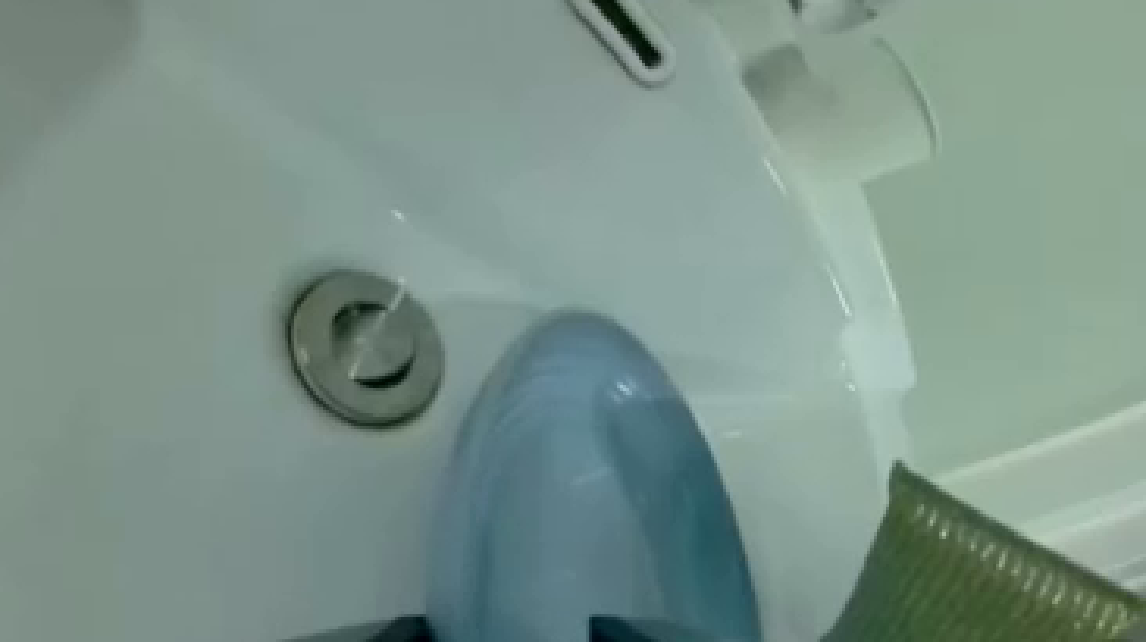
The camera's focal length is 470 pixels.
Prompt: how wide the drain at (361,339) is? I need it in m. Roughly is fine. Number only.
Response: 0.06

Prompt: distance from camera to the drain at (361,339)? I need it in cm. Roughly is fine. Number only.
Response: 17

